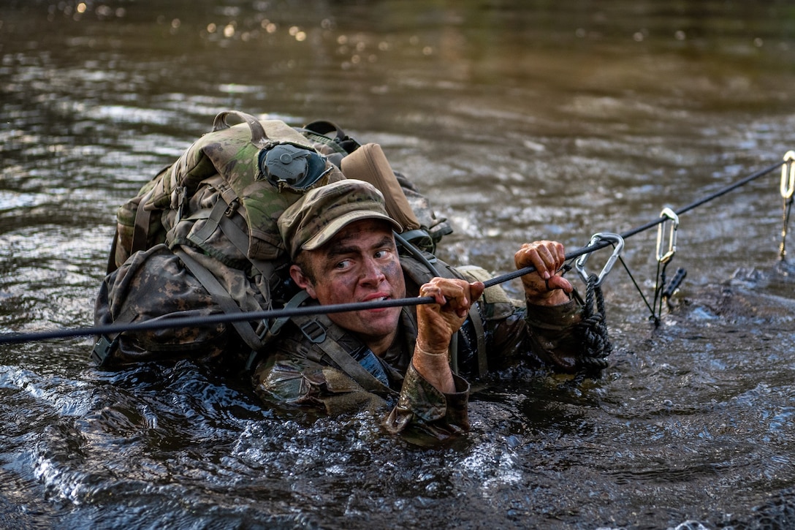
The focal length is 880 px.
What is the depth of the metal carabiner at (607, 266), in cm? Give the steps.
Opposite edges: (618, 234), (585, 284)
True size ≈ 35.0 cm
Size in pixels = sqrt((618 - 585)^2 + (284 - 234)^2) = 60 px
Depth = focal length * true size / size in pixels = 880 * 35.0 / 60 = 513.3 cm
